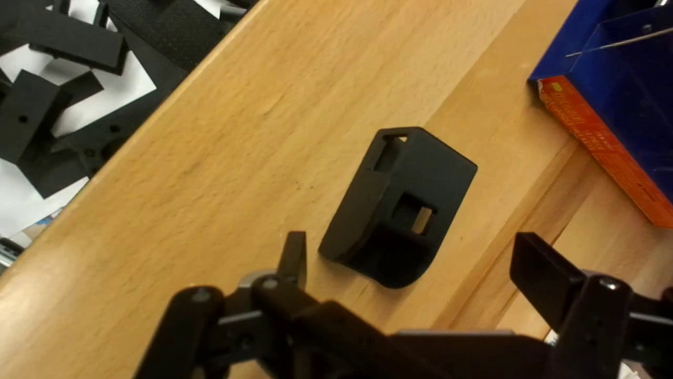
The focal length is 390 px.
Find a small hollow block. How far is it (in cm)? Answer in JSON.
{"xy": [410, 185], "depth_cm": 19.1}
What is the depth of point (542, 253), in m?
0.138
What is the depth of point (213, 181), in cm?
20.0
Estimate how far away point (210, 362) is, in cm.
9.2
